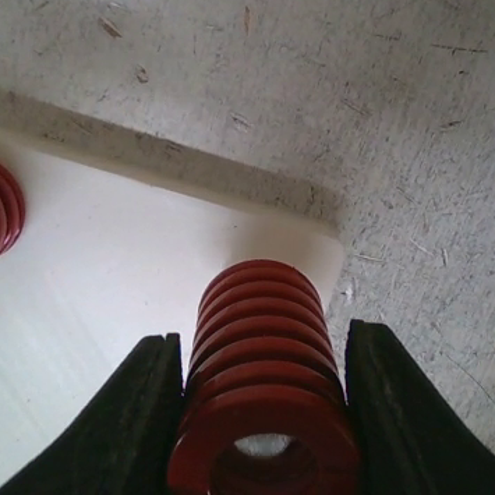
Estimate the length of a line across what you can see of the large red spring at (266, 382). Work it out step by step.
Real span ≈ 2.4 cm
Opposite edges: (187, 382), (339, 382)
Span in pixels = 339 - 187 = 152 px
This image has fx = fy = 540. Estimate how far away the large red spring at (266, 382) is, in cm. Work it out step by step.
Distance = focal length · real span / span in pixels = 540 · 2.4 / 152 = 8.5 cm
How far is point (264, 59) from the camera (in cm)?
14.9
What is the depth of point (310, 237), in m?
0.156
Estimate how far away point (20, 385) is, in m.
0.162
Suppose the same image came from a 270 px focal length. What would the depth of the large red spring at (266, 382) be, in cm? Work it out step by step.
Distance = focal length · real span / span in pixels = 270 · 2.4 / 152 = 4.3 cm
